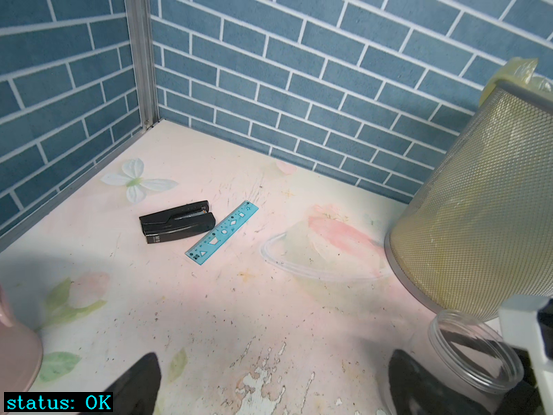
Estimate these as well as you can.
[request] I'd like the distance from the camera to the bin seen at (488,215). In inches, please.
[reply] About 12.5 inches
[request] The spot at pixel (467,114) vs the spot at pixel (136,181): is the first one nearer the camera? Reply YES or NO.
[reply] NO
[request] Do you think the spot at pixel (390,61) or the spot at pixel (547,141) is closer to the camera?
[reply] The spot at pixel (547,141)
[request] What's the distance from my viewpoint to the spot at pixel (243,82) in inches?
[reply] About 20.2 inches
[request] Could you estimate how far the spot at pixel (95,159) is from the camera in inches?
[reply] About 18.7 inches
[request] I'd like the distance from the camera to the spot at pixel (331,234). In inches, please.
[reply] About 17.6 inches
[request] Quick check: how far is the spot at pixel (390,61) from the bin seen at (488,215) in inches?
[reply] About 12.4 inches
